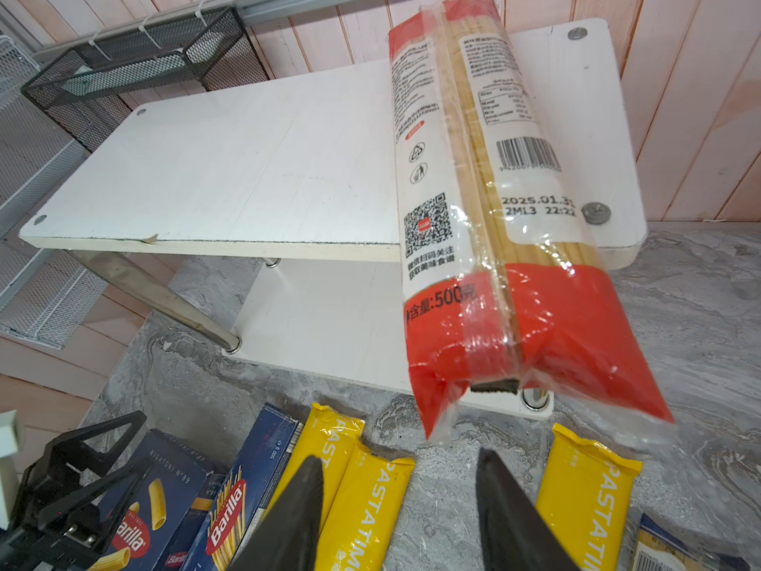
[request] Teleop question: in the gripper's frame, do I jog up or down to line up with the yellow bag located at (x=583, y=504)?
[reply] down
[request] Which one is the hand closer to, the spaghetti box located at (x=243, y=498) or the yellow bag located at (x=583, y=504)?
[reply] yellow bag
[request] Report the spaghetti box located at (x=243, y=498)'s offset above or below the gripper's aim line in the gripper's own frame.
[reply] 344 mm down
